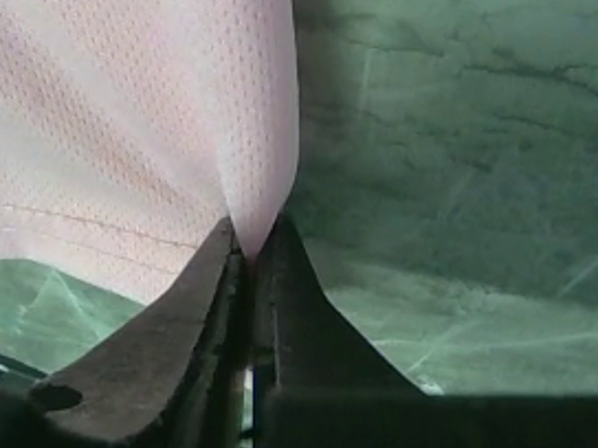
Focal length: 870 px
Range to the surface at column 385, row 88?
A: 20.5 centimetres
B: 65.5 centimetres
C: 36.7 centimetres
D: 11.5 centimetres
D
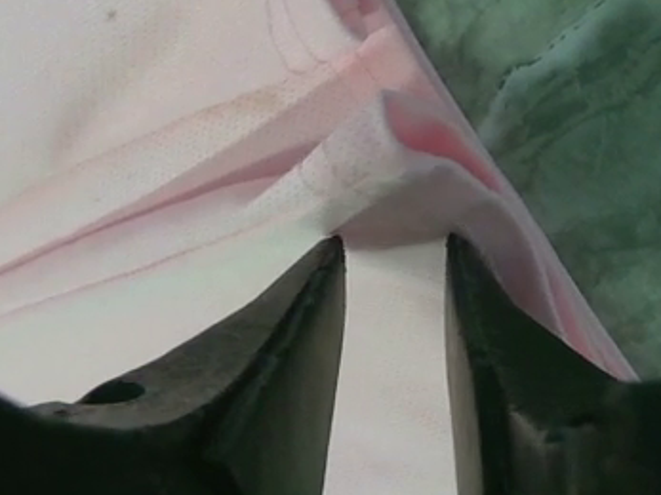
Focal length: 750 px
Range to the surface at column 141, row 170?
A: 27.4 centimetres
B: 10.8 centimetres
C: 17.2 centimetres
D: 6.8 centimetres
C
